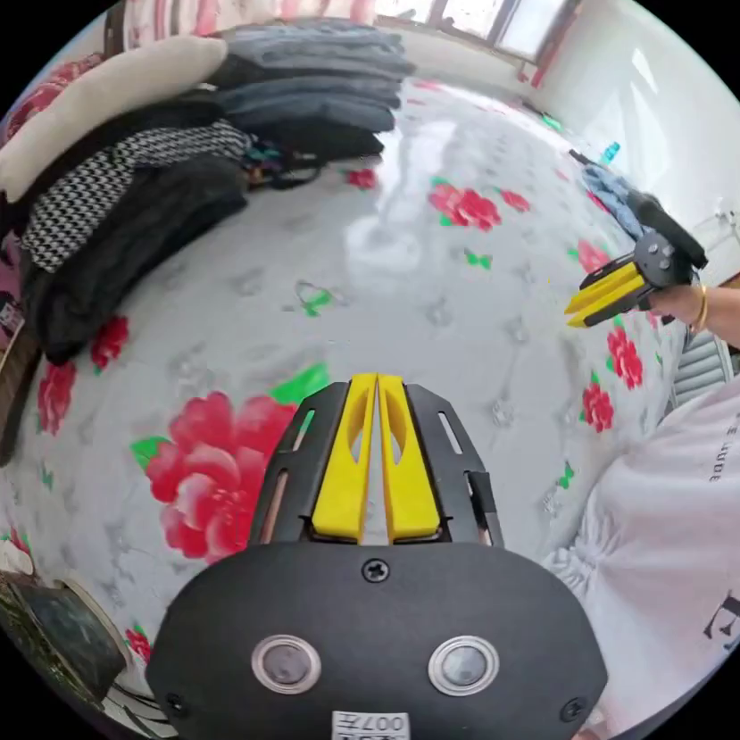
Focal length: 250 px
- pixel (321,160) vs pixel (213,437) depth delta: 16.6 centimetres
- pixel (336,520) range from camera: 6.1 centimetres
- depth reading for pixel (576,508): 23.6 centimetres
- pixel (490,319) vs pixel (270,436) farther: pixel (490,319)
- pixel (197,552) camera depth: 19.3 centimetres
